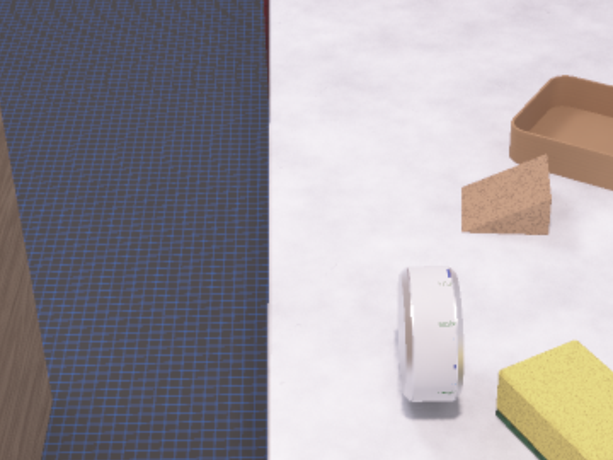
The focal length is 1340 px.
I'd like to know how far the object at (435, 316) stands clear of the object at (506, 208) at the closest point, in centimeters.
13.3 cm
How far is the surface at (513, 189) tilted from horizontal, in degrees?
27 degrees
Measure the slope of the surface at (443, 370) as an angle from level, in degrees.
82 degrees
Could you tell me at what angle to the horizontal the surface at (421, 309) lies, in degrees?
30 degrees
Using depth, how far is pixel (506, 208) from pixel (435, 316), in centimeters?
21.9 cm
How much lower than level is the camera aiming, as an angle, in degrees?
35 degrees
